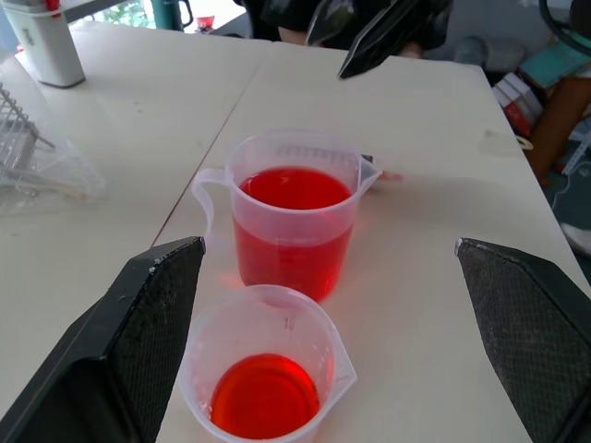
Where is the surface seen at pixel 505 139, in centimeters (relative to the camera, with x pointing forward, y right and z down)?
(48.5, 28.1, -11.4)

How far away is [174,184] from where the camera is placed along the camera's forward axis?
0.370m

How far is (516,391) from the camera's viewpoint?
74 mm

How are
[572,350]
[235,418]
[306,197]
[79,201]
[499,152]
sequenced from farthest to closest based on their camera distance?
1. [499,152]
2. [79,201]
3. [306,197]
4. [235,418]
5. [572,350]

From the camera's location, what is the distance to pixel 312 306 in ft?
0.638

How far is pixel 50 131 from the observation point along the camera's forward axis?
1.213 ft

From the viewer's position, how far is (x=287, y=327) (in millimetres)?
213

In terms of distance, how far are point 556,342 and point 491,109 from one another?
57.7 cm

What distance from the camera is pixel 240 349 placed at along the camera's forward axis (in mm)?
222

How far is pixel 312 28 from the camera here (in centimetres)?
25.6

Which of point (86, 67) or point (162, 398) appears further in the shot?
point (86, 67)

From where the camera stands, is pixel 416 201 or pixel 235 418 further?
pixel 416 201

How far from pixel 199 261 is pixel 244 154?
173mm

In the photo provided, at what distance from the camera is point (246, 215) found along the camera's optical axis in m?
0.228

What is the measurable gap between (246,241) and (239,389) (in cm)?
9.3

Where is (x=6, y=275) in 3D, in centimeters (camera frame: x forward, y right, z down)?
(28.0, -22.6, 4.0)

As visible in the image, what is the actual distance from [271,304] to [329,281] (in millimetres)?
83

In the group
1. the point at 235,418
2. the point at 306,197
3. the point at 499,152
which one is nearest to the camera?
the point at 235,418

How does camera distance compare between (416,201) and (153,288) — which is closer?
(153,288)

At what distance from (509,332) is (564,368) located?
0.015m

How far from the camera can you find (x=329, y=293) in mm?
288

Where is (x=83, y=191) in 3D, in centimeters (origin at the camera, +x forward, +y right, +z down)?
(34.8, -20.5, -3.2)

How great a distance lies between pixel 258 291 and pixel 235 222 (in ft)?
0.207
